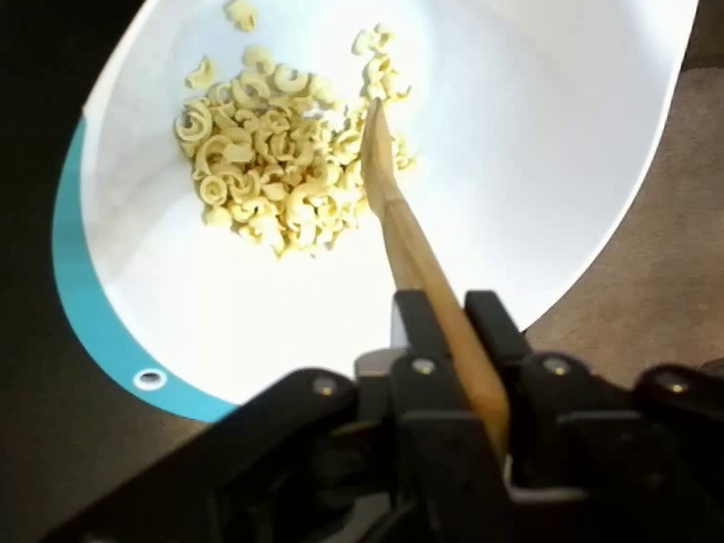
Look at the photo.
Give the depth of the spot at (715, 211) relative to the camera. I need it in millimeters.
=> 1897 millimeters
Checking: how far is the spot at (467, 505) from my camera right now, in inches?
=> 3.4 inches
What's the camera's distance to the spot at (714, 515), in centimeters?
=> 8.4 centimeters
